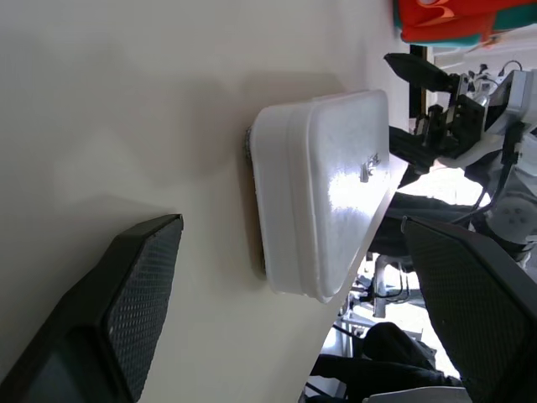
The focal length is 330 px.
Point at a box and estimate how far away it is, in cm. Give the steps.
Position in the image: (323, 192)
Endpoints: (317, 98), (330, 300)
Size in the image = √((330 - 317)² + (300 - 98)²) = 202 px
Physical size ≈ 7.9 cm
Distance from the camera = focal length · physical size / size in the image = 330 · 7.9 / 202 = 12.9 cm
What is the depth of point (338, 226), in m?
0.137
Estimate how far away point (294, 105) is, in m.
0.117
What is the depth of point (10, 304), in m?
0.067
